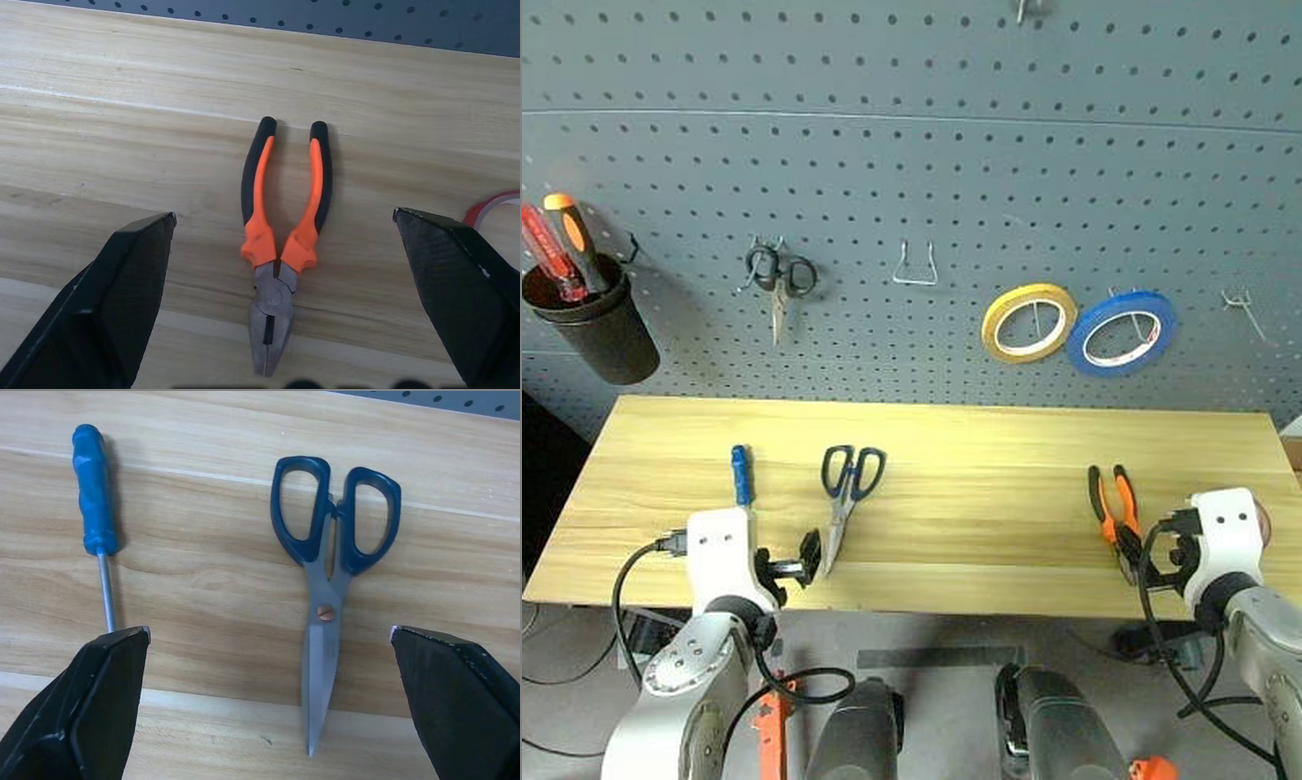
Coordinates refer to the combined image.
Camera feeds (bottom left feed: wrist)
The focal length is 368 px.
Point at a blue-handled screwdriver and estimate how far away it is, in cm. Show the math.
Position in the image: (93, 496)
Edges: (82, 530), (115, 525)
Span in the image = √((115 - 82)² + (530 - 525)²) = 33 px
True span ≈ 1.8 cm
Depth = focal length · true span / span in the image = 368 · 1.8 / 33 = 20.1 cm
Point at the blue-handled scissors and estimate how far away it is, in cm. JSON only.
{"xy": [324, 633], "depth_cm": 19.1}
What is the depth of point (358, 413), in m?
0.25
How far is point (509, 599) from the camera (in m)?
0.21
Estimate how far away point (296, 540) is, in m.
0.21
